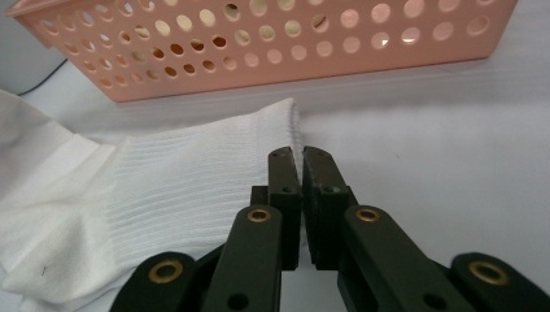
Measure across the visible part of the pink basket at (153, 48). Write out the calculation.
Physical size ≈ 26.5 cm
Edges: (59, 50), (493, 50)
Apparent size = 493 - 59 = 434 px
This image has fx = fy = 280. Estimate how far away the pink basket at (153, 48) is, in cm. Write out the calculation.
Distance from the camera = focal length · physical size / apparent size = 280 · 26.5 / 434 = 17.1 cm
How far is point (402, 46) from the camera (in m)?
0.15
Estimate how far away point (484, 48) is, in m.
0.15
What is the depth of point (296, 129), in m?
0.14
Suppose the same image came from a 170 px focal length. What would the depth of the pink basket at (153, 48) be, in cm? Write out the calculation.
Distance from the camera = focal length · physical size / apparent size = 170 · 26.5 / 434 = 10.4 cm
